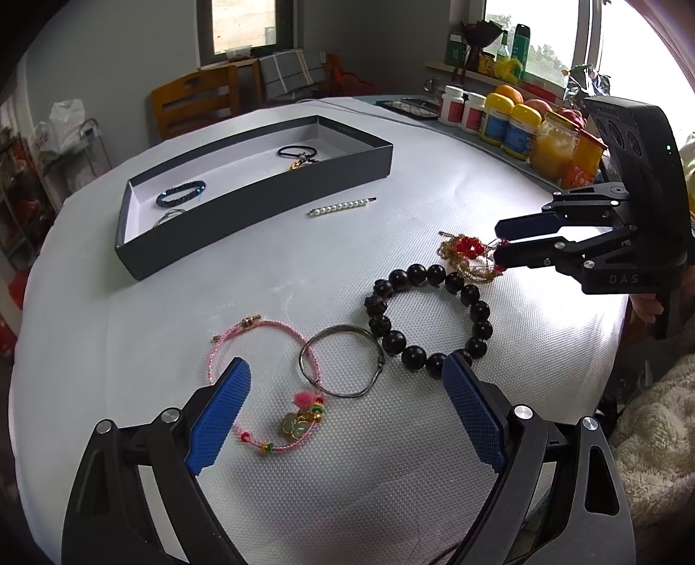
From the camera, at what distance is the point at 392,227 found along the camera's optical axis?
231 millimetres

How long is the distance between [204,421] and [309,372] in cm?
8.2

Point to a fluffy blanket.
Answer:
[652, 426]

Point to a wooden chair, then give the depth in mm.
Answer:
(196, 102), 830 mm

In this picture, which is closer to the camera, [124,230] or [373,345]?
[373,345]

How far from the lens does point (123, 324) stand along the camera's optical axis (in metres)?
0.16

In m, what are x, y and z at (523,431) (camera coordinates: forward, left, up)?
(0.057, -0.051, -0.042)

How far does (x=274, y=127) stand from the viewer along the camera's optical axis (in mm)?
322

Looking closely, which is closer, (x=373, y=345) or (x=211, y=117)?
(x=373, y=345)

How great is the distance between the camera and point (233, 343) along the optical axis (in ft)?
0.51

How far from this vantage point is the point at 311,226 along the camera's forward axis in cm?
22.9

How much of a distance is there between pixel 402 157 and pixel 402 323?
0.27 metres

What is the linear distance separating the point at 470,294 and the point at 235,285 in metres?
0.17

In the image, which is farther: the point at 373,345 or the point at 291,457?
the point at 373,345

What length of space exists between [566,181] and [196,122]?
4.393ft

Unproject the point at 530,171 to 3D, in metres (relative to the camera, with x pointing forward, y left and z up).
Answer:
(0.366, -0.330, 0.209)

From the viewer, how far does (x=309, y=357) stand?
0.497 ft

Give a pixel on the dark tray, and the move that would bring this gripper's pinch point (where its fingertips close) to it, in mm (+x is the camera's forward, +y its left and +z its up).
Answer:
(256, 209), offset (90, 80, 104)

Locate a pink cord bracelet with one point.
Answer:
(265, 391)

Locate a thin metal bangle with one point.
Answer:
[341,365]

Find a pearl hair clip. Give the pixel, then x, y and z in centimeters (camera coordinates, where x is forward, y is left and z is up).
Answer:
(341, 207), at (24.4, 0.5, 7.5)

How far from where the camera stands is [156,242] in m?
0.17

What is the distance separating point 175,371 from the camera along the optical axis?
0.14m
